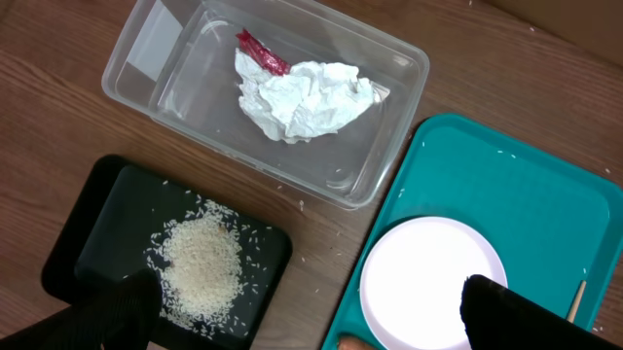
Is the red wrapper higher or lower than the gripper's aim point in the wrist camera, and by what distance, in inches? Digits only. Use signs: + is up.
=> 1.1
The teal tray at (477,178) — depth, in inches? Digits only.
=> 16.8
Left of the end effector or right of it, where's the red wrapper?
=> left
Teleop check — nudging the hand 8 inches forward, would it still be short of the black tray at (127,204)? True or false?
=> true
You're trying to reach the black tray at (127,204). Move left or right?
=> left
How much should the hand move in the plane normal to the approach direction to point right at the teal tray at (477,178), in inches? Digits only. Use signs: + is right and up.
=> 8.8, -4.7
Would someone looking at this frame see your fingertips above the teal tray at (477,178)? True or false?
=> false
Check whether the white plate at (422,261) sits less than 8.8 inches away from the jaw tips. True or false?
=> false
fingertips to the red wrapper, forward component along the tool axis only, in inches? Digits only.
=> 13.5
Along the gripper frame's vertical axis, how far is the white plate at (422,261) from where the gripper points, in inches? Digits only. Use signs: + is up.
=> -8.3
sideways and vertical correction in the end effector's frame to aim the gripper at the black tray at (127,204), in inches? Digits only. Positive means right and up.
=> -9.8, -5.9
